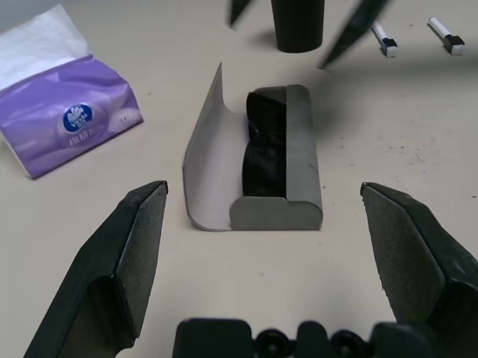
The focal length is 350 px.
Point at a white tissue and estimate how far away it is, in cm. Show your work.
Position in the image: (47, 42)
Edge pixels: (5, 33), (27, 77)
Apparent span = √((27 - 5)² + (77 - 33)²) = 49 px
Real span ≈ 4.3 cm
Depth = focal length × real span / apparent span = 350 × 4.3 / 49 = 30.7 cm
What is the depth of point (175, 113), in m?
0.366
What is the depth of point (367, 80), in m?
0.360
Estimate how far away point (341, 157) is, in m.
0.264
